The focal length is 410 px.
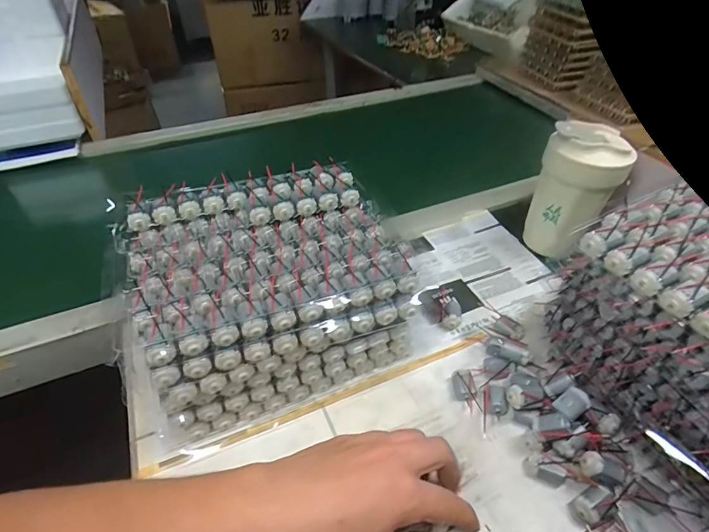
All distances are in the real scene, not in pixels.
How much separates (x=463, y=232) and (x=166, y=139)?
571 millimetres

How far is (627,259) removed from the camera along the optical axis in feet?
0.987

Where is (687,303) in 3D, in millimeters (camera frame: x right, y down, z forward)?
(217, 25, 270)

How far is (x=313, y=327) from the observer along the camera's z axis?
1.082ft

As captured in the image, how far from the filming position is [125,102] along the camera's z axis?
4.960ft

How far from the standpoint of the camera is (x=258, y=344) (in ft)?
1.043

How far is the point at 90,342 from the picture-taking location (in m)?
0.451

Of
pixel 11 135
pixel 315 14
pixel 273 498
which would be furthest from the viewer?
pixel 315 14

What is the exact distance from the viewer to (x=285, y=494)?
0.244 meters

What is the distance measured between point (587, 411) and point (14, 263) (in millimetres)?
928

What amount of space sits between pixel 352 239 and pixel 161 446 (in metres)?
0.243

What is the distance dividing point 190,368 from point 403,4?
1.550m

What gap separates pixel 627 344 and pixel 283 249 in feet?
0.959

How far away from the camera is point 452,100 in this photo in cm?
103.0

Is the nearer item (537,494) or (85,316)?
(537,494)

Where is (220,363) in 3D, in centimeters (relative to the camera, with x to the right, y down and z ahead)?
(-10.1, 7.4, 31.2)

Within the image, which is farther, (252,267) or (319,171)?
(319,171)

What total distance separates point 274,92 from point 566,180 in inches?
62.22

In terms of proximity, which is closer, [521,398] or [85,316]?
[521,398]

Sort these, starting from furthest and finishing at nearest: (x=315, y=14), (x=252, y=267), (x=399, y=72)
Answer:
(x=315, y=14)
(x=399, y=72)
(x=252, y=267)

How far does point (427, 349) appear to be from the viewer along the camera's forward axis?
43.0 centimetres

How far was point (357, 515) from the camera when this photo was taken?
0.241 m

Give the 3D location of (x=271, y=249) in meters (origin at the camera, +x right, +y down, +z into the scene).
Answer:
(-0.073, -0.014, 0.363)
